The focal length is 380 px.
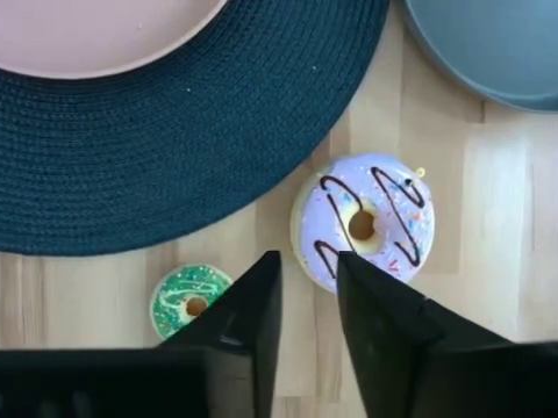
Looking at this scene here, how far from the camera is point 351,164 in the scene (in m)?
0.20

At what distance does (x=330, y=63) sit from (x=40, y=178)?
179 mm

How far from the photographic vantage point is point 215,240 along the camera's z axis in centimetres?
22.3

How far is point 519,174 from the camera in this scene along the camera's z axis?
9.59 inches

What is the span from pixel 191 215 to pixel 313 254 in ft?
0.24

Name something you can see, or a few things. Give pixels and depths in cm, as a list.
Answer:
- tiny green donut [191, 303]: 20.8 cm
- white-pink sprinkled donut [364, 224]: 21.4 cm

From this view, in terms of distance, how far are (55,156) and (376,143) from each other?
0.19 m

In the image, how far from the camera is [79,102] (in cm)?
21.0

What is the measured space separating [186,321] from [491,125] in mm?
222

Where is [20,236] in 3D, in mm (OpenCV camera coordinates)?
(-144, 15, 209)

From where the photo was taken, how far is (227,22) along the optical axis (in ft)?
0.71

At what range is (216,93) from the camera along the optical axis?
21.7cm

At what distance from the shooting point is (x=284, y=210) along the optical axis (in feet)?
0.74

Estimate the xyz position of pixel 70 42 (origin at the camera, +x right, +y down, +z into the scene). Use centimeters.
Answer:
(-11.3, -9.0, 20.3)

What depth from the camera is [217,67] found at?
21.7 centimetres

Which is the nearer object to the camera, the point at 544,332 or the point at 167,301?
the point at 167,301
